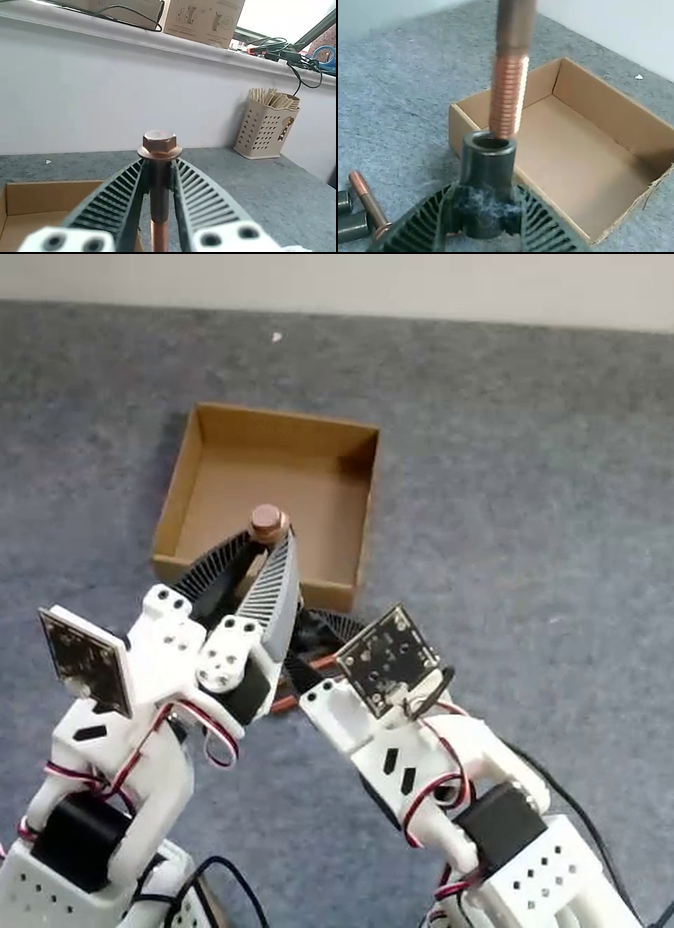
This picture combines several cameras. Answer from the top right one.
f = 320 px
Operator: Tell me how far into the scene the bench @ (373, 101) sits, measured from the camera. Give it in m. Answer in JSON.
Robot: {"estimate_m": 0.326}
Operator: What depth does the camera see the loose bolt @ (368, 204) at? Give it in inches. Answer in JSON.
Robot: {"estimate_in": 9.3}
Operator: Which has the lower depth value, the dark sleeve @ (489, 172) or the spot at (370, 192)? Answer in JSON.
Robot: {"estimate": "dark sleeve @ (489, 172)"}
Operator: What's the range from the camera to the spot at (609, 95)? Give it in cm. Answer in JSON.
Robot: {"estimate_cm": 32.1}
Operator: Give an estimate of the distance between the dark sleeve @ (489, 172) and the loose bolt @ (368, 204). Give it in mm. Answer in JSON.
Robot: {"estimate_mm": 169}
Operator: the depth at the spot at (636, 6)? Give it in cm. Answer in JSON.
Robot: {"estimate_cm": 42.1}
